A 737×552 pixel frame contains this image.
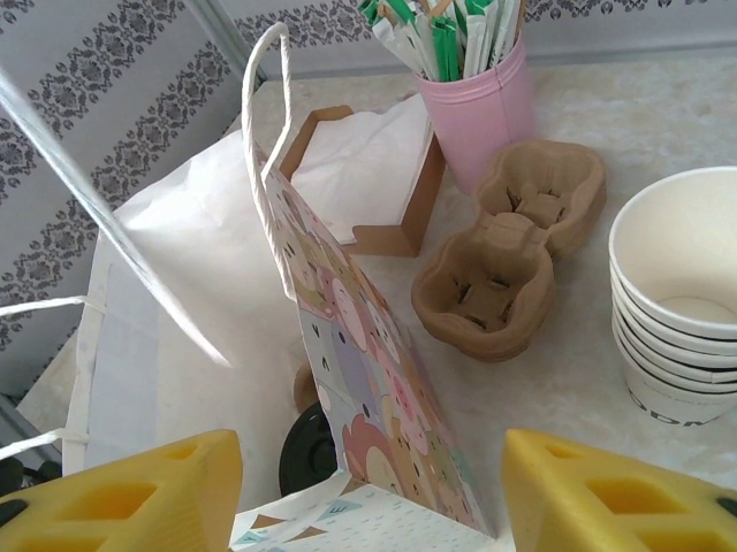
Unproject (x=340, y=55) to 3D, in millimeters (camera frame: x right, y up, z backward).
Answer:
(-50, 397, -794)

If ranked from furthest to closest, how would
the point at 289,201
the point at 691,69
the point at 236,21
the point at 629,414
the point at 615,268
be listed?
the point at 236,21, the point at 691,69, the point at 629,414, the point at 289,201, the point at 615,268

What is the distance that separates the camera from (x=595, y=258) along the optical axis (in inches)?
16.68

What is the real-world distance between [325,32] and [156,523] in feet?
2.767

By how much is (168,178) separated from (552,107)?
463 mm

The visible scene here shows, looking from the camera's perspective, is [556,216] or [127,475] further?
[556,216]

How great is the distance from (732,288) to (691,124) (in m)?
0.280

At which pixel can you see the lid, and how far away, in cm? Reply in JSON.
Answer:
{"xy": [304, 443], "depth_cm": 29.2}

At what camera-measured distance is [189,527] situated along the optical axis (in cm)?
7.0

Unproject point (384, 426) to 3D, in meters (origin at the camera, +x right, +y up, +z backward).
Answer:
(0.007, -0.063, -0.195)

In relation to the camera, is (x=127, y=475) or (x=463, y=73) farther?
(x=463, y=73)

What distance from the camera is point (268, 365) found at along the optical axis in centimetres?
38.9

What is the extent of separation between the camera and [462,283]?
41.4cm

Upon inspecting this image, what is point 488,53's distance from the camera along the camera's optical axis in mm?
375

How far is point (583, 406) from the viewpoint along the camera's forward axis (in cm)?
36.2

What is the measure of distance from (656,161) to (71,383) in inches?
30.72

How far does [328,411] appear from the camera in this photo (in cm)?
14.7

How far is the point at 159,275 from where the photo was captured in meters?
0.306
